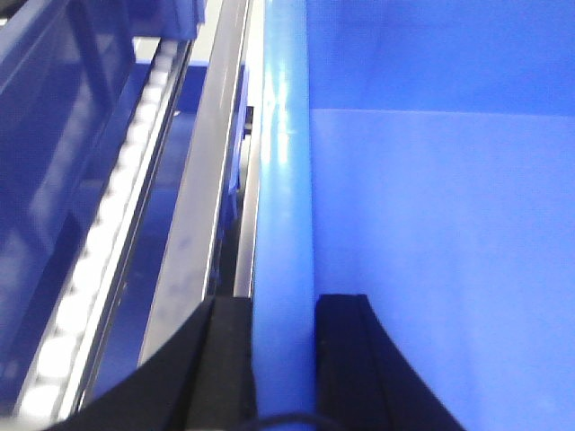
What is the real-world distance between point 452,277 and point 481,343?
0.134 ft

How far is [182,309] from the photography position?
0.315 metres

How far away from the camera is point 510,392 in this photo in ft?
0.834

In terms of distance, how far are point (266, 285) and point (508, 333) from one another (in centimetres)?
22.2

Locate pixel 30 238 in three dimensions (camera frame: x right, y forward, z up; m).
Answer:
(-0.189, 0.344, -0.032)

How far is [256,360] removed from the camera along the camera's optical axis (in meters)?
0.094

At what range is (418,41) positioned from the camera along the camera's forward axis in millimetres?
276

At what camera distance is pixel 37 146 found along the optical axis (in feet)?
1.124

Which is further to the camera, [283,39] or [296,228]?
[283,39]

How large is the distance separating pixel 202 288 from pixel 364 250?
0.397 feet

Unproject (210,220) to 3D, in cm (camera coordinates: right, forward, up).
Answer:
(-5.4, 36.4, -2.0)

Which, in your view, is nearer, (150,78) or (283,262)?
(283,262)

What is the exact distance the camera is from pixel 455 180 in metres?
0.314

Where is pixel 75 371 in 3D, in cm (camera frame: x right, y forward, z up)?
(-15.0, 33.7, -13.1)

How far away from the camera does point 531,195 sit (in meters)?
0.311

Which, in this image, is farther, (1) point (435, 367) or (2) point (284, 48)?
(1) point (435, 367)

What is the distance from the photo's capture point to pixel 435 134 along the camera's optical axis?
0.330m

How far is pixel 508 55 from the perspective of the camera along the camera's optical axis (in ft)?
0.941

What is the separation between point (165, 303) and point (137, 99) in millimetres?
307

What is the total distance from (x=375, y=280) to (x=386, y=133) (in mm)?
113

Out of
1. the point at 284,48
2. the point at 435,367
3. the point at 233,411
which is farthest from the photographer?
the point at 435,367

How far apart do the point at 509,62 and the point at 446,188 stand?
9.0 cm

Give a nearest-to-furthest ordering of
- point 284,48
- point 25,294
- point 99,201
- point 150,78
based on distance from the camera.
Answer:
point 284,48 < point 25,294 < point 99,201 < point 150,78
